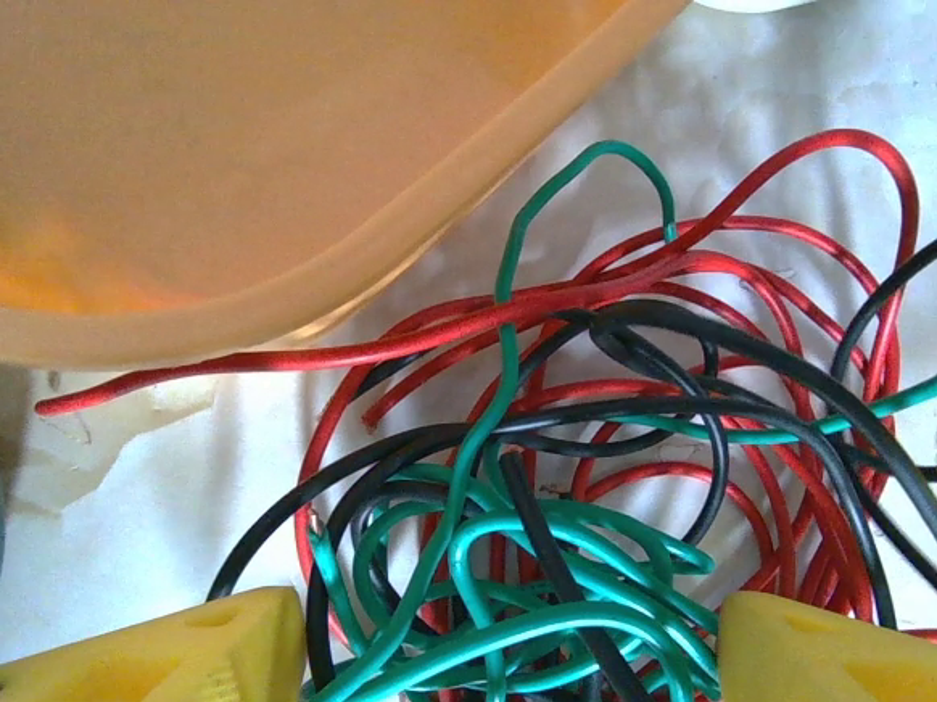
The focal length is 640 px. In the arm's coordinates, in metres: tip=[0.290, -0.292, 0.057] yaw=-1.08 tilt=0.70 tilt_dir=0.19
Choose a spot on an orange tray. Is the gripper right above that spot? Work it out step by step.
Orange tray: pixel (227, 169)
Where the gripper would land: (499, 616)
Error right in the picture ≈ -0.054 m
Error up in the picture ≈ 0.089 m
Picture right, in the arm's axes = (cos(yaw), sin(yaw)) = (cos(-1.08), sin(-1.08)) = (0.471, -0.882)
Picture up, in the arm's axes = (-sin(yaw), cos(yaw)) = (0.882, 0.471)
Move = error right * picture right + error up * picture up = -0.054 * (0.471, -0.882) + 0.089 * (0.882, 0.471) = (0.053, 0.090) m
New position = tip + move = (0.290, -0.292) + (0.053, 0.090) = (0.343, -0.202) m
Distance to move = sqrt(0.053^2 + 0.090^2) = 0.104 m
Lined up (within 0.02 m)? 0.104 >= 0.02, so no
